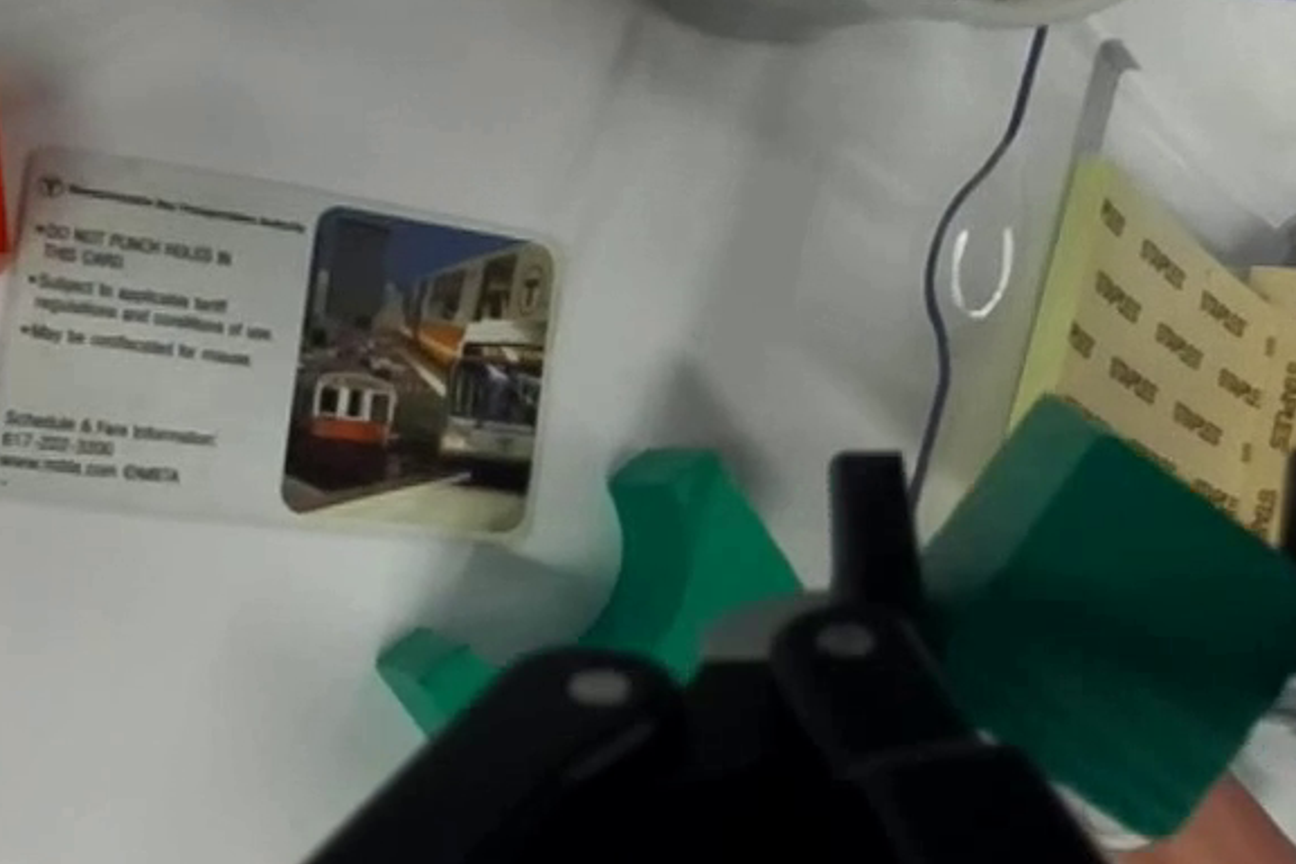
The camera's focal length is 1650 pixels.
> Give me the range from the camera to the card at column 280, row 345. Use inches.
10.5 in
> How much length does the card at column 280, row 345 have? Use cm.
8.5 cm
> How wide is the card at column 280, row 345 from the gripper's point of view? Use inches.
2.1 in
